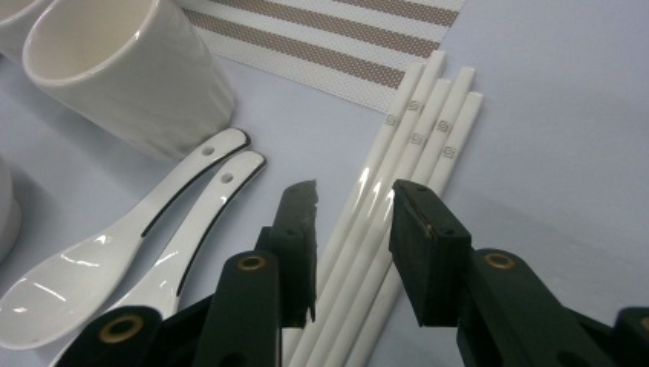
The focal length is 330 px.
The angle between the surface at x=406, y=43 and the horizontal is 0°.
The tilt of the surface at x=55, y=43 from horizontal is 75°.
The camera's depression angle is 64°.
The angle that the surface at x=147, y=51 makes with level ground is 85°.
